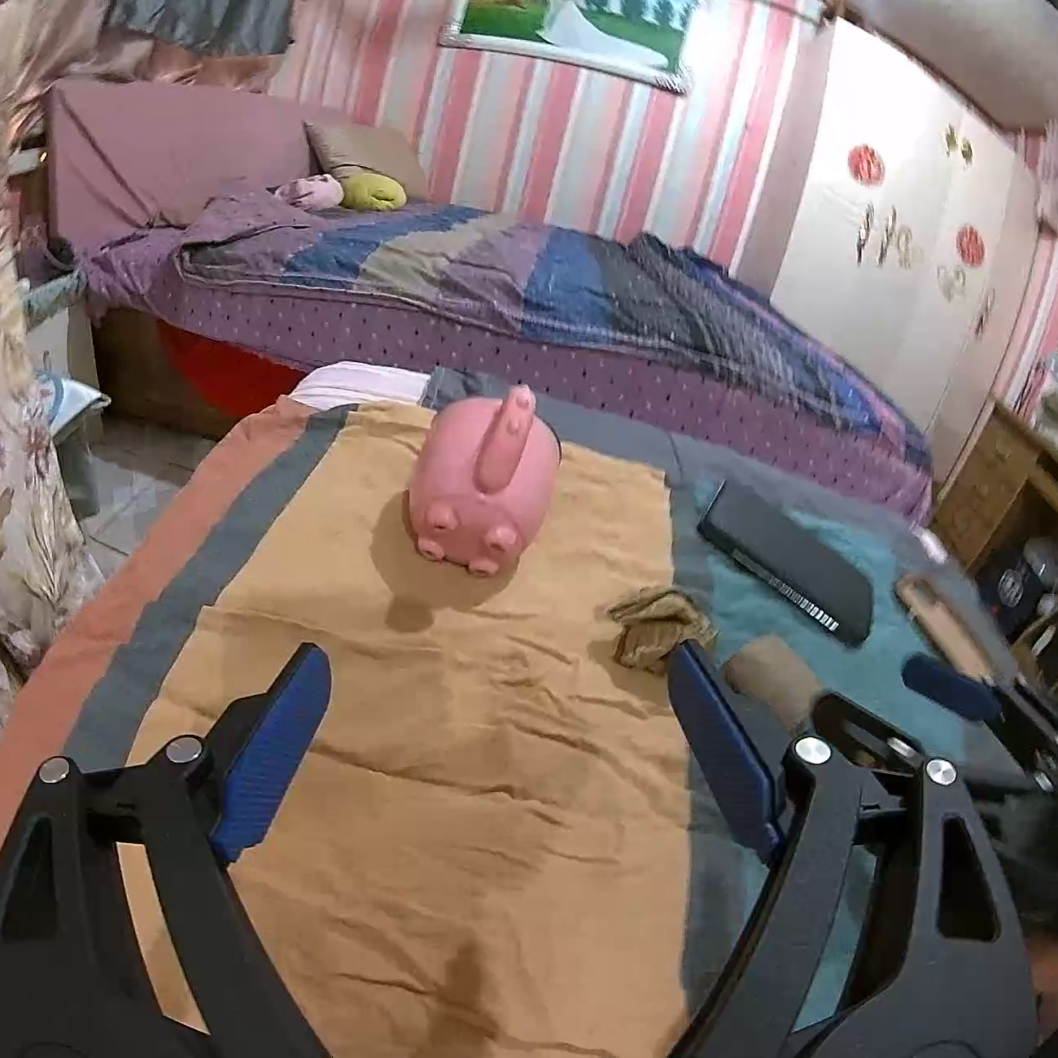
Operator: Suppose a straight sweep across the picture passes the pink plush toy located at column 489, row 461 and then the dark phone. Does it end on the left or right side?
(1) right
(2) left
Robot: 1
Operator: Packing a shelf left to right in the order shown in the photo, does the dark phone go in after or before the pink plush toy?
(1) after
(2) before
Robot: 1
